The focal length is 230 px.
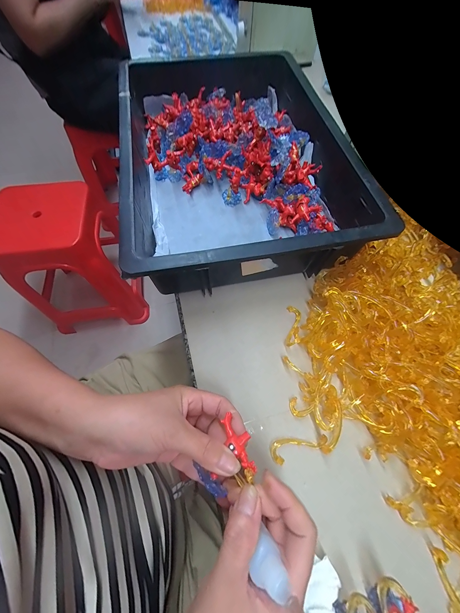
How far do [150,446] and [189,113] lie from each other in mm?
504

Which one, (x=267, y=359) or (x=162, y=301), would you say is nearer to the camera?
(x=267, y=359)

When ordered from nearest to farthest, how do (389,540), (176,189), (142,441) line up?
(142,441) → (389,540) → (176,189)

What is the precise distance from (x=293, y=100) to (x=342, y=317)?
0.442 m

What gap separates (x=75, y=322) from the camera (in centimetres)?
104.0

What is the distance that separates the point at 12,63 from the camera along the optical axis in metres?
0.646

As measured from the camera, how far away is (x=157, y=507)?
26.5cm

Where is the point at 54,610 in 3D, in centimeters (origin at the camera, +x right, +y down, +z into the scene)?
(-10.7, 18.5, 14.1)

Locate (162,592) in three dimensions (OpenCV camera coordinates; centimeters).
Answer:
(-6.6, 28.1, 22.8)

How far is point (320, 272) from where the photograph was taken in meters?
0.326

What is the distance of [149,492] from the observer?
0.266 metres

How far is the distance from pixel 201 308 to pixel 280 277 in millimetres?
123

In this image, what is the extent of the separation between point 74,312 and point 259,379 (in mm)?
1010

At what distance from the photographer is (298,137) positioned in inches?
14.30

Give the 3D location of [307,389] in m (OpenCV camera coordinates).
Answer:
(0.090, 0.097, 0.270)

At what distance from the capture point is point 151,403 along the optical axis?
0.194 meters

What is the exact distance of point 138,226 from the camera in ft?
0.864

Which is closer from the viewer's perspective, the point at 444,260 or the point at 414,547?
the point at 414,547

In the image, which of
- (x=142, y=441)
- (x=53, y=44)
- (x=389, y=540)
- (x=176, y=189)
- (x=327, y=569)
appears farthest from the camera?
(x=53, y=44)

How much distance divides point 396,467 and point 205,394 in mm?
217

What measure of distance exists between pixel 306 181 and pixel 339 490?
0.381 meters

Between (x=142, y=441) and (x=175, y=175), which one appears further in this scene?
(x=175, y=175)

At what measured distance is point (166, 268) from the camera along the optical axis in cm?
22.7
